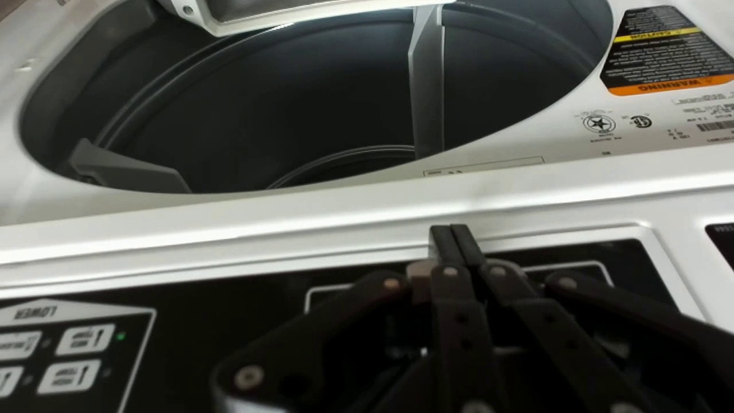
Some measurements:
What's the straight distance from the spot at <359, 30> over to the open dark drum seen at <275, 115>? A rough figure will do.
221 mm
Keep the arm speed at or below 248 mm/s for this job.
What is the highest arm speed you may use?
248 mm/s
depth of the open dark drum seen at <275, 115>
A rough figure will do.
797 mm
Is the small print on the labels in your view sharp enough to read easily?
No, the small print is blurry and hard to read.
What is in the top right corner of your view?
It is a black warning label with yellow and orange bands.
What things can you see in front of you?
Dryer drum, control panel, warning label, gripper fingers
